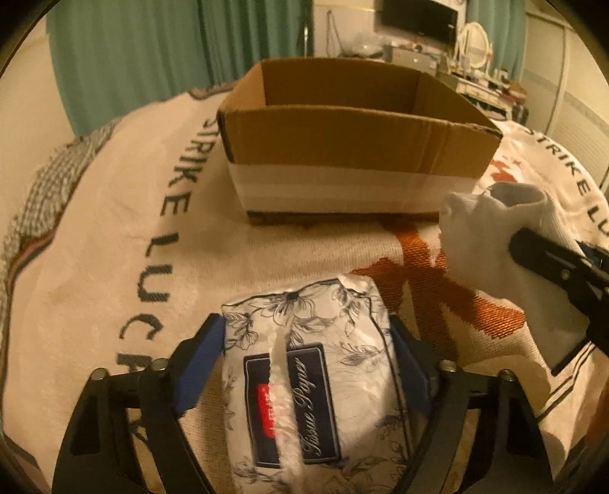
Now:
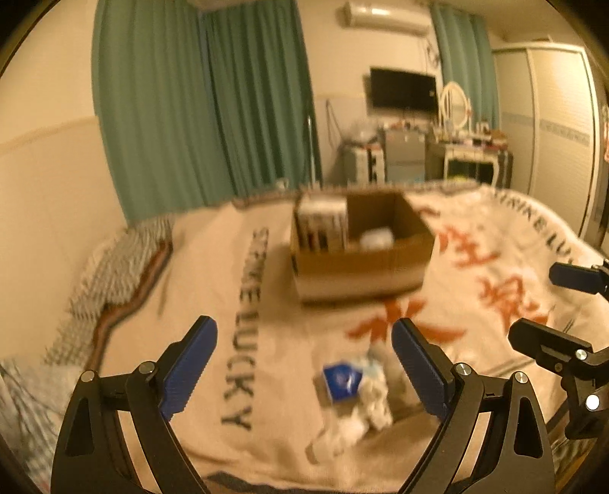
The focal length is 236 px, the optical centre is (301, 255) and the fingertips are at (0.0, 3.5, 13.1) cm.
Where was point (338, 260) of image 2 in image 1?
[315, 131]
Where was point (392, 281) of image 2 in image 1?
[416, 192]
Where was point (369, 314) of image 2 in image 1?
[370, 250]
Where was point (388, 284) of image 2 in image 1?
[408, 198]
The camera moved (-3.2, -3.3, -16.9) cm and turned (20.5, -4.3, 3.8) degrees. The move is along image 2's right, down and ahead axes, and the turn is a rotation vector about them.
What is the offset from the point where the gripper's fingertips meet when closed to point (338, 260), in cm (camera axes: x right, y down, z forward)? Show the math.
Match in image 1: (315, 131)
Lens distortion: too large to triangulate
Estimated depth: about 29.9 cm
Right of the camera = (x - centre x) * depth / focal length = (338 - 301) * 29.9 / 236 = 4.7 cm
Down from the camera = (y - centre y) * depth / focal length = (260 - 255) * 29.9 / 236 = 0.6 cm
From the fingertips = (right, down, depth) - fingertips = (4.7, 0.6, 29.9) - (0.0, 3.5, 13.1) = (4.7, -2.9, 16.8) cm
If I closed now, would that point be between the fingertips? no
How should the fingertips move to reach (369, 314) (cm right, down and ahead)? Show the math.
Match in image 1: (370, 250)
Lens distortion: too large to triangulate
Estimated depth: about 33.7 cm
Right of the camera: about 10.2 cm
Down from the camera: about 8.9 cm
From the fingertips = (right, down, depth) - fingertips = (10.2, 8.9, 33.7) - (0.0, 3.5, 13.1) = (10.2, 5.4, 20.6) cm
If I closed now, would that point be between the fingertips? no
